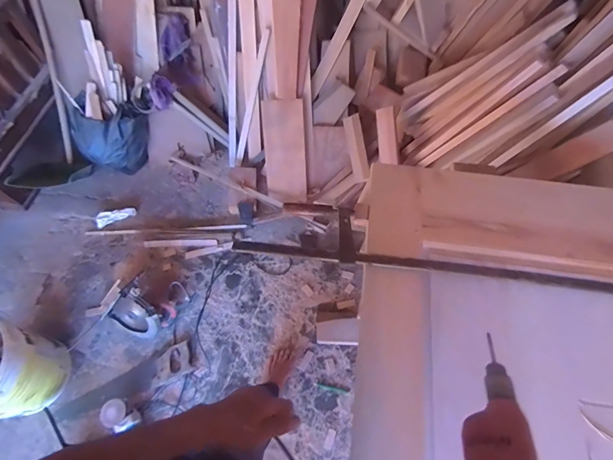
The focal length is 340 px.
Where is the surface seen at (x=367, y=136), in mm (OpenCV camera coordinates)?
(308, -470, 1704)

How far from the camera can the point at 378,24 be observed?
1.562 meters

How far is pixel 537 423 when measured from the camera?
1.971 ft

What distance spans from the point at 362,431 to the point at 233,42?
58.30 inches

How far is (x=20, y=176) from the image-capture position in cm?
151.2

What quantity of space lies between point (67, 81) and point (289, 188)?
126.7 cm

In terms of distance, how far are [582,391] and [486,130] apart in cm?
91.3

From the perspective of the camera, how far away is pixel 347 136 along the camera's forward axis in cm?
158.4

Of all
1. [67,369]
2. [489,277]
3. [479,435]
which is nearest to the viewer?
[479,435]

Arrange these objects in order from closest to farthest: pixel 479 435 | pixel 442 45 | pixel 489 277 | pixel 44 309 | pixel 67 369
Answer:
pixel 479 435
pixel 489 277
pixel 67 369
pixel 44 309
pixel 442 45

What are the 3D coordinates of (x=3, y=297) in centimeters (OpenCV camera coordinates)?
(-124.9, 27.9, 139.9)

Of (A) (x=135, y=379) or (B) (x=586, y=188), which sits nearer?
(B) (x=586, y=188)

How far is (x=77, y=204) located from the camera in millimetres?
1617

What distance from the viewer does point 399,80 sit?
1.640 meters

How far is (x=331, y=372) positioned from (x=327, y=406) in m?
0.118

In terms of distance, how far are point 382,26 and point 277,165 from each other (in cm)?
80.0

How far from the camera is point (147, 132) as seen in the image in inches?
65.06

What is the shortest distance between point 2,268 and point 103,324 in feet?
1.896

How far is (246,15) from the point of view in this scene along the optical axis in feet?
4.544

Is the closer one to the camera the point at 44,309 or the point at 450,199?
the point at 450,199

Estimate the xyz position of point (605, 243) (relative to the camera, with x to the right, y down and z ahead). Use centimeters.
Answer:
(63.6, 3.0, 72.2)

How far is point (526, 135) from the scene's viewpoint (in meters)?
1.108

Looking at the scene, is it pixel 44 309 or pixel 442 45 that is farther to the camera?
pixel 442 45
